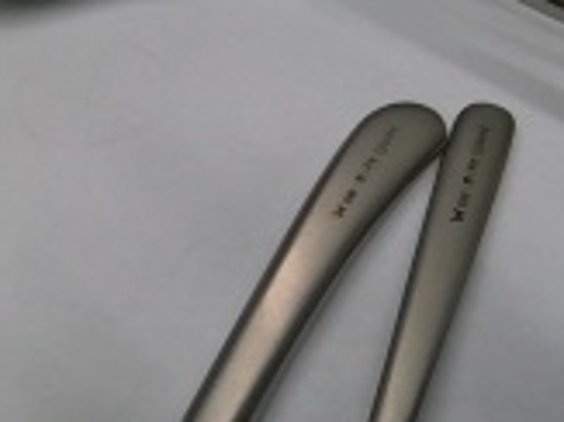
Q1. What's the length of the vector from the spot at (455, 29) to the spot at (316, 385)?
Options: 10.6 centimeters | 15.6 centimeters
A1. 10.6 centimeters

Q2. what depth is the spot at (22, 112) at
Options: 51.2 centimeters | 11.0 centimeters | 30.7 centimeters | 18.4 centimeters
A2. 18.4 centimeters

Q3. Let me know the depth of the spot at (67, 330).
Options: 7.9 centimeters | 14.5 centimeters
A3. 14.5 centimeters

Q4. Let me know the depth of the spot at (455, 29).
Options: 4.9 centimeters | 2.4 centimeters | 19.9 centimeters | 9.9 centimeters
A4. 19.9 centimeters

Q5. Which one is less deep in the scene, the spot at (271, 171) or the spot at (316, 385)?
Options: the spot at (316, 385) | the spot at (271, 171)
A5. the spot at (316, 385)

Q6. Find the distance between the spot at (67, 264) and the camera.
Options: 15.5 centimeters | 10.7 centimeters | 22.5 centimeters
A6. 15.5 centimeters

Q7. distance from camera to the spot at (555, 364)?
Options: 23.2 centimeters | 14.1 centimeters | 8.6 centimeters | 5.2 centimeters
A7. 14.1 centimeters

